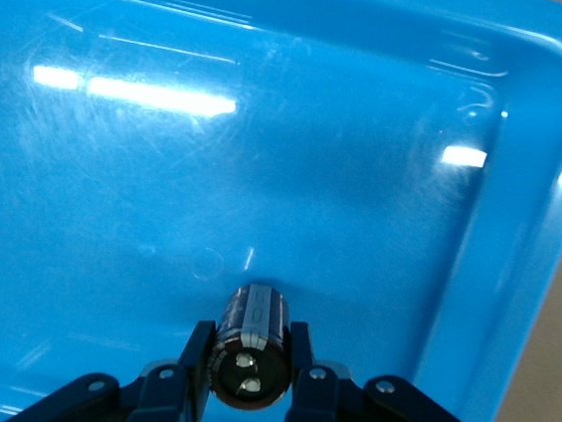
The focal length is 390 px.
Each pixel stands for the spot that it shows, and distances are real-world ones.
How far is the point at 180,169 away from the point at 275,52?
0.07 meters

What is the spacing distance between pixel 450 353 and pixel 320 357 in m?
0.06

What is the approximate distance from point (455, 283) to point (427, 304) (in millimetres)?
17

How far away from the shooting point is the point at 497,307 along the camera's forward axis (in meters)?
0.17

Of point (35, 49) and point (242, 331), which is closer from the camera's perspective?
point (242, 331)

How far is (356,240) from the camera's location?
0.18 meters

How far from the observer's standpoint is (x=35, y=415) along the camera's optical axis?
9.5 cm

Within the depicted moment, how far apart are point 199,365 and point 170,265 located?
6.5cm

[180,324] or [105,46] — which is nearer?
[105,46]

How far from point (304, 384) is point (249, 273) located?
7.7 cm

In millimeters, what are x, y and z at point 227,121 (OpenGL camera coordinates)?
(-24, 39, -169)

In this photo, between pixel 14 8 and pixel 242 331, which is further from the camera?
pixel 14 8

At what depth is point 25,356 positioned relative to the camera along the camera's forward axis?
0.634ft

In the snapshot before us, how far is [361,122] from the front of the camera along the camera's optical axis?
0.17 meters

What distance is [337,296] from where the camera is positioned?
18.6cm

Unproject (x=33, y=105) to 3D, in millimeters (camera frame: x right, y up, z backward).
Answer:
(-109, 47, -167)

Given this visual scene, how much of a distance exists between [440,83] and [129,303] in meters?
0.17

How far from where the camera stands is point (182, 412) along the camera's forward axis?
9.3 cm

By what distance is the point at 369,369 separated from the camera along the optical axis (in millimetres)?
194

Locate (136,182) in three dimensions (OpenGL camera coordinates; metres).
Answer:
(-0.066, 0.013, -0.175)

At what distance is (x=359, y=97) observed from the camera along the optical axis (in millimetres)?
167
